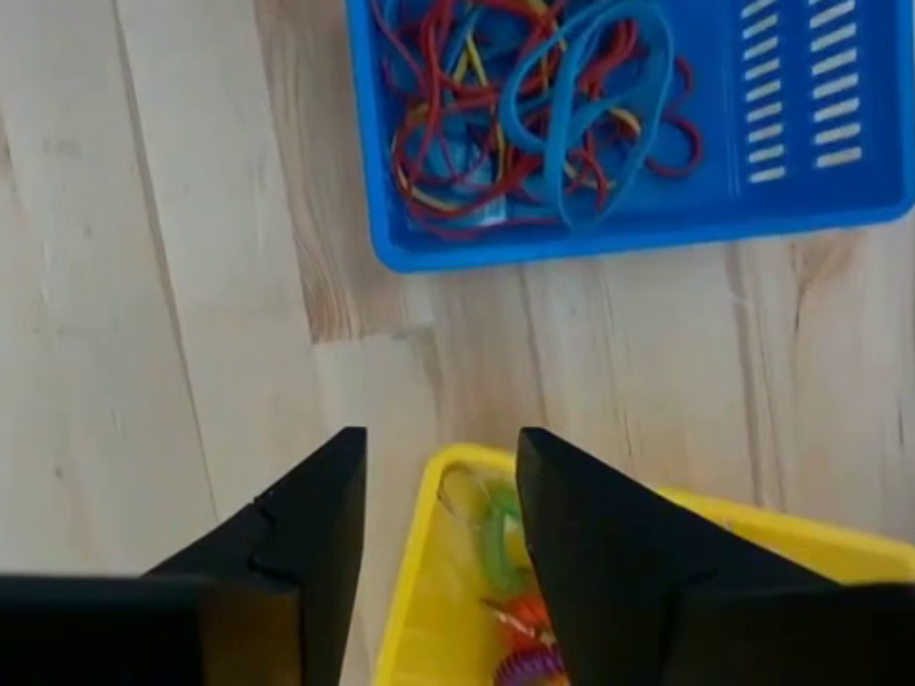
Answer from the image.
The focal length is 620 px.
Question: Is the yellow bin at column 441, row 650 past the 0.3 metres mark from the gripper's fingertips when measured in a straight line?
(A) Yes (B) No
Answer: (B)

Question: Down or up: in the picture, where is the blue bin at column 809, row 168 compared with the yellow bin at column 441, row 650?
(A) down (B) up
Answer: (B)

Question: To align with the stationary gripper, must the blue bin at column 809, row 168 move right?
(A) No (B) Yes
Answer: (A)

